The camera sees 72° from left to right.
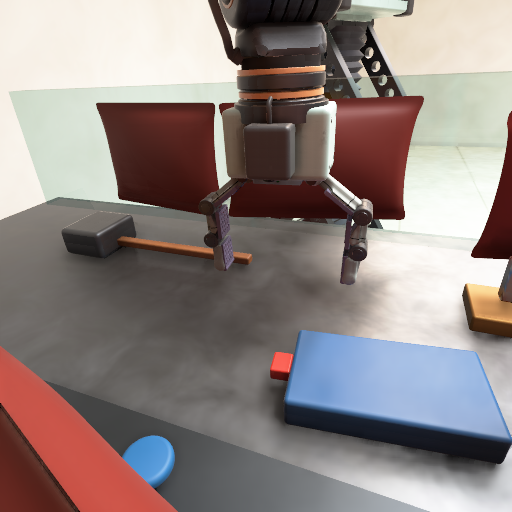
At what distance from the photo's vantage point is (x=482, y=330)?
14.71 inches

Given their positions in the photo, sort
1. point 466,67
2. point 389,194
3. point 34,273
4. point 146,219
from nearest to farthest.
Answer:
point 389,194 → point 34,273 → point 146,219 → point 466,67

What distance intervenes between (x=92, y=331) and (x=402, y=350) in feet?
1.096

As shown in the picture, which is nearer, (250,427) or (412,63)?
(250,427)

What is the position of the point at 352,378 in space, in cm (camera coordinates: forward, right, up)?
(29.4, 8.0, -10.2)

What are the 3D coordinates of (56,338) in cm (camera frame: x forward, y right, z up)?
(40.2, -22.6, -9.4)

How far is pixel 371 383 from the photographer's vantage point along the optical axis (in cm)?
28.9

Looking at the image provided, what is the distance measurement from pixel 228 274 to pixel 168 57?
2025 mm

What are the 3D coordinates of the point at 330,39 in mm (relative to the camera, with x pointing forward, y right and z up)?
(743, 156, 454)

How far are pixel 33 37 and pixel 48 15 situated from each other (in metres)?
0.123

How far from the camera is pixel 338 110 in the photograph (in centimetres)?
46.6

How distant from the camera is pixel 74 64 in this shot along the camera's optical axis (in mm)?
1502

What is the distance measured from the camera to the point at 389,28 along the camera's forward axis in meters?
4.188

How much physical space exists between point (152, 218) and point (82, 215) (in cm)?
16.3

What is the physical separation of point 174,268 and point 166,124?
8.42 inches

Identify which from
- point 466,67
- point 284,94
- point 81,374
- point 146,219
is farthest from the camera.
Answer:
point 466,67

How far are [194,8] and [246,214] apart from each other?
90.47 inches

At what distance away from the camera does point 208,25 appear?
7.977 feet

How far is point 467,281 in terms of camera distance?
0.463 meters

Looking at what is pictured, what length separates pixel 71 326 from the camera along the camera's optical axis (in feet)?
1.378

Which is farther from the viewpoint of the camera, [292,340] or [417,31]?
[417,31]

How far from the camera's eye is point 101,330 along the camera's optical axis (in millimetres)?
411

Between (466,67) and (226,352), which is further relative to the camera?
(466,67)
